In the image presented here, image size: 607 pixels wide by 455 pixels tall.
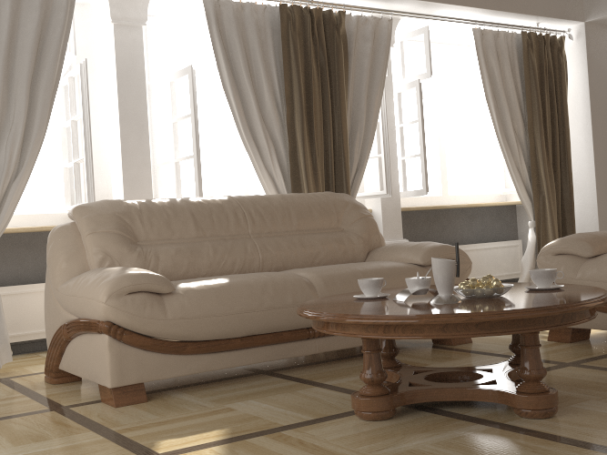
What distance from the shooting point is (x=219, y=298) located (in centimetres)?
358

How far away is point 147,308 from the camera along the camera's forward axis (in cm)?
337

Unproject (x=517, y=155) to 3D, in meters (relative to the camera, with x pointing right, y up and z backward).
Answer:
(1.77, 0.60, -6.69)

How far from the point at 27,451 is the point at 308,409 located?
1015 mm

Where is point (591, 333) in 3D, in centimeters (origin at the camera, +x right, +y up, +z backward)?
(160, -59, -451)

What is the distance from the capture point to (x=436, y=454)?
2.39 metres

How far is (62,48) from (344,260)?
6.67 feet

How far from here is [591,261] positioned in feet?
13.5

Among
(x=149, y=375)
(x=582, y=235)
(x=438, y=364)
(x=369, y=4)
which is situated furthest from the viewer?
(x=369, y=4)

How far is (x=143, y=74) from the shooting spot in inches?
208

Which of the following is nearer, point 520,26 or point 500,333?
point 500,333

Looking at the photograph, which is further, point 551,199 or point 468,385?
point 551,199

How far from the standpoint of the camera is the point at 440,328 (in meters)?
2.59

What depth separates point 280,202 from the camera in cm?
460

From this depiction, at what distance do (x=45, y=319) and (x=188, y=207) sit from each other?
3.03ft

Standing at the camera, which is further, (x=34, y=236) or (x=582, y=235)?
(x=34, y=236)

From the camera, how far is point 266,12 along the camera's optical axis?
5.41 m

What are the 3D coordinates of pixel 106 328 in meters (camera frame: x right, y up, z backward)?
(-0.81, -0.41, -3.30)

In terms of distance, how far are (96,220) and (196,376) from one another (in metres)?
0.91

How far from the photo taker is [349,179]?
5590mm

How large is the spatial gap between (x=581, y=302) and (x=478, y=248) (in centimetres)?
465

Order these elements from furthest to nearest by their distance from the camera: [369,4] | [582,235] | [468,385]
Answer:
[369,4] → [582,235] → [468,385]

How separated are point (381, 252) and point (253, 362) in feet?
4.07
